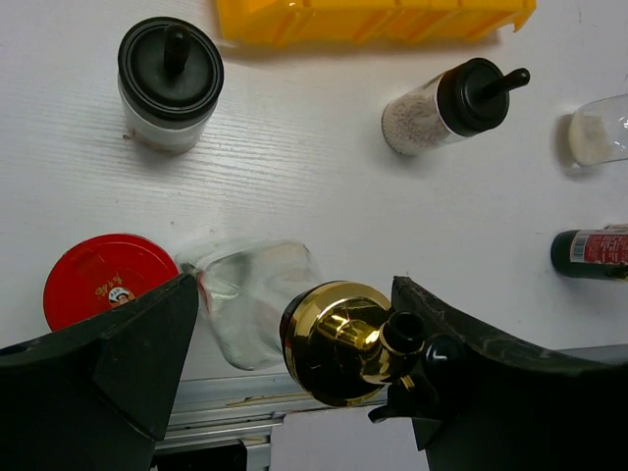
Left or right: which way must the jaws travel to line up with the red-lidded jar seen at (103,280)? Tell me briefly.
Easy: left.
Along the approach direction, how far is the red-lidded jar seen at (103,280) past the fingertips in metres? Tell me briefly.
0.024 meters more.
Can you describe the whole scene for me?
A white surface is seen from above with several containers spread across it, along with a yellow plastic item at the top edge. Two dark gripper fingers reach in from the bottom corners, and a shiny gold and black object sits between them. A metal track or edge runs along the lower part of the surface.
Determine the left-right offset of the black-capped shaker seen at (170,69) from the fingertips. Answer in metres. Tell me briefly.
Looks like 0.075 meters left.
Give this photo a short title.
Gripper above condiment containers
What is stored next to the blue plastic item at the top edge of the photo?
The plastic item at the top edge is yellow, not blue, and the containers with black lids are near it.
